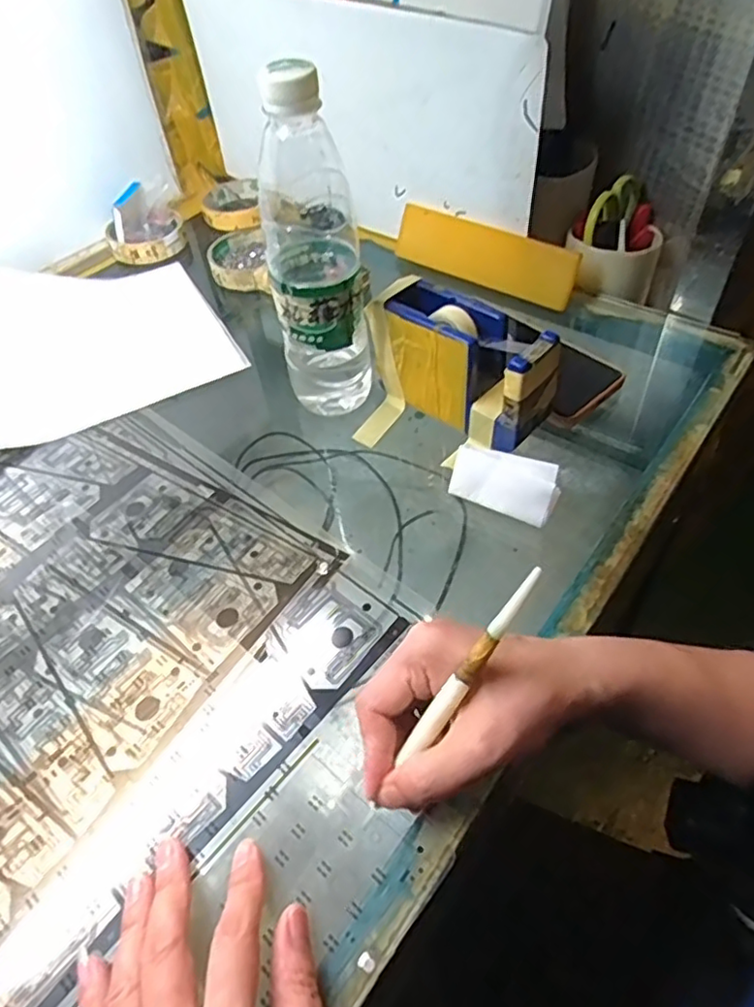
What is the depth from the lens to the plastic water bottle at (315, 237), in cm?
42.5
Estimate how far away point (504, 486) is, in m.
0.39
